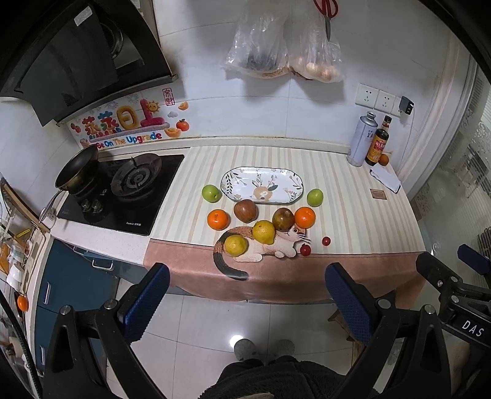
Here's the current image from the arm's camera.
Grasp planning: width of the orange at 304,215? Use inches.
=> My estimate is 2.5 in.
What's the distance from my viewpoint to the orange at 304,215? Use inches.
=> It's about 20.8 in away.
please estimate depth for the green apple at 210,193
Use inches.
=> The depth is 23.3 in.
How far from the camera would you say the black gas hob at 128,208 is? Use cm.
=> About 62.5 cm.
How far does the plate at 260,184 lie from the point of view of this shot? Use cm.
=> It's about 65.5 cm away.
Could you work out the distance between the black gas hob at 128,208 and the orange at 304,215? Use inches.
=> I get 24.8 in.
